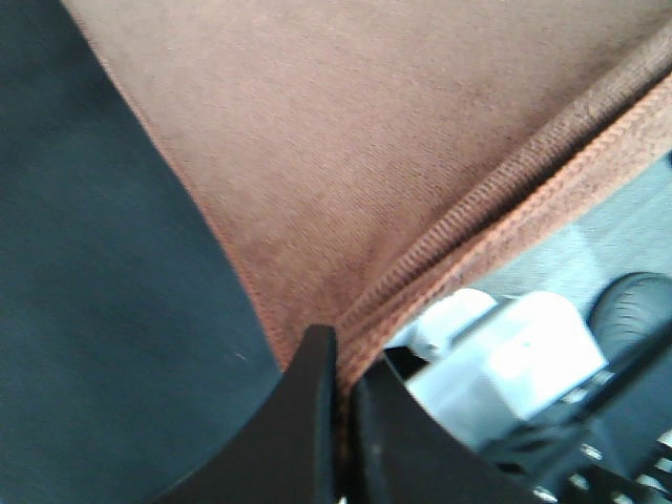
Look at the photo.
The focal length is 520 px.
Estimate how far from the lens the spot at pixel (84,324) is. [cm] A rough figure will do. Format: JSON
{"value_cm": 34}

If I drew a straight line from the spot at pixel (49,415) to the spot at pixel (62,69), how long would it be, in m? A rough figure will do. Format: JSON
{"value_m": 0.22}

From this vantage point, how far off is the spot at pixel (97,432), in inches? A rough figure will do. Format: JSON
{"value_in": 13}

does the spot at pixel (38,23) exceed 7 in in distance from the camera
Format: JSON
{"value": true}

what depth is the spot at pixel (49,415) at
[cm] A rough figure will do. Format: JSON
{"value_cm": 33}

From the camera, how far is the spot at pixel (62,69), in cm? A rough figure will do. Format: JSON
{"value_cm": 35}

